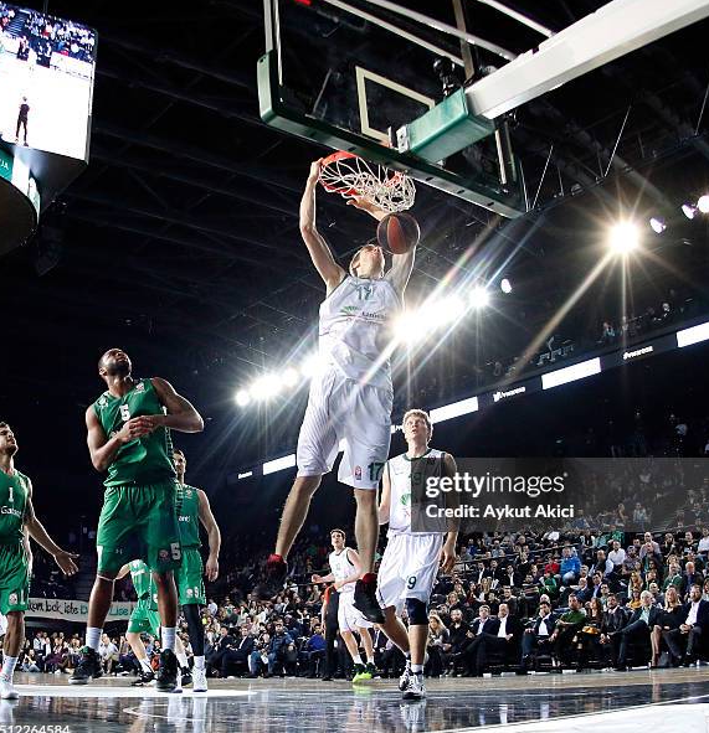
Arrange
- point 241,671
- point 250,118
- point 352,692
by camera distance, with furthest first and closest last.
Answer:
point 241,671
point 250,118
point 352,692

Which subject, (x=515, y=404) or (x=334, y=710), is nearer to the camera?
(x=334, y=710)

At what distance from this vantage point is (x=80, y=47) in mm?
8706

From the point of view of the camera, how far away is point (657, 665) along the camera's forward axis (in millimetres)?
11252

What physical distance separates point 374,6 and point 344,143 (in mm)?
1172

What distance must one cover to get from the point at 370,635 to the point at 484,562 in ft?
17.6

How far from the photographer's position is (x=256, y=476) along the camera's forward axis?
22747 millimetres

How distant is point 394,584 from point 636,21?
398 cm

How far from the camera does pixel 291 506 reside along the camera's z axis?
4.98 m

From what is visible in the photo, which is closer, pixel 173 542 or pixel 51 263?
pixel 173 542

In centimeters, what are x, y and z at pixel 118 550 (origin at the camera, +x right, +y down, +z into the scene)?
(-153, 119, 564)

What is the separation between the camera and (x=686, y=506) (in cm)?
1670

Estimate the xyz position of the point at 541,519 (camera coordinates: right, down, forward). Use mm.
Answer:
(3941, 3210, 18284)

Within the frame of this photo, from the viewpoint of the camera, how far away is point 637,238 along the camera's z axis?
15.1 m

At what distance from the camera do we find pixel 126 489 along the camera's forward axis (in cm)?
570

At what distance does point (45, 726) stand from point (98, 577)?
2.16 metres

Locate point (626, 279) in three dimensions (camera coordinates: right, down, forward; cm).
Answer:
(543, -173, 1737)

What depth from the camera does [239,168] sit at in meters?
13.4

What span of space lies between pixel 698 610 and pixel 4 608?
871cm

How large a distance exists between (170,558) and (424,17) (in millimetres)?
3900

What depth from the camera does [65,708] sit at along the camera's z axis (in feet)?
15.0

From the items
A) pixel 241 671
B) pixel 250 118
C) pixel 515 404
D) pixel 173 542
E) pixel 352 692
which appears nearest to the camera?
pixel 173 542

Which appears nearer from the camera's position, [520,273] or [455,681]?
[455,681]
